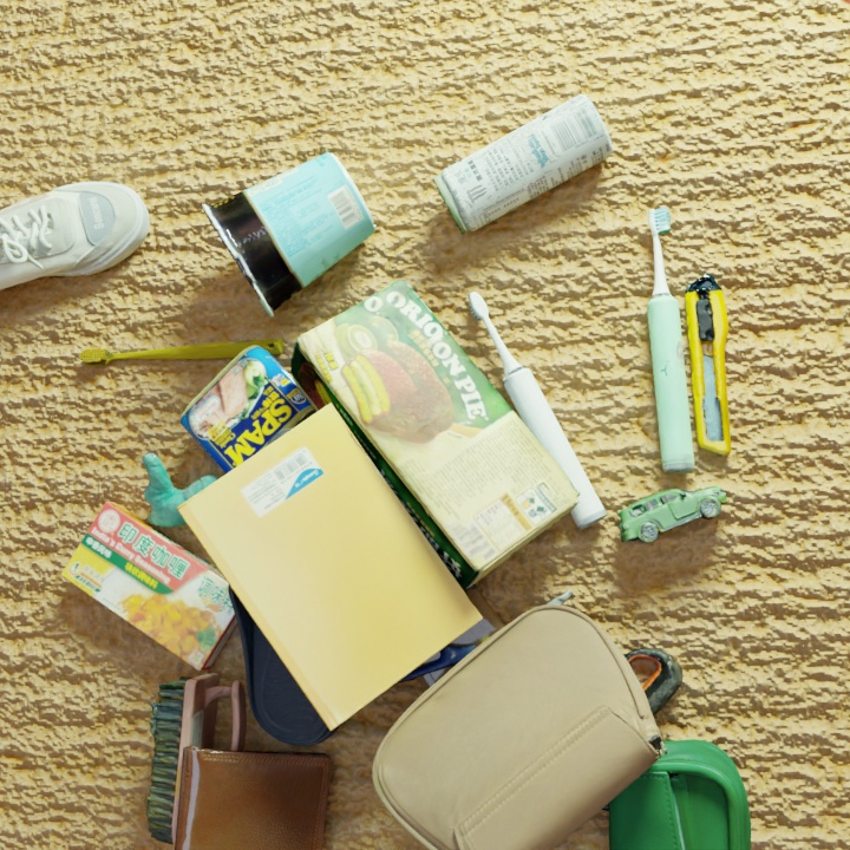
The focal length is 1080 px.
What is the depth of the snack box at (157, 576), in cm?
94.4
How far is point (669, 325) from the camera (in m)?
0.883
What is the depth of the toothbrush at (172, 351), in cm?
97.4
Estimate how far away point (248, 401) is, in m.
0.906
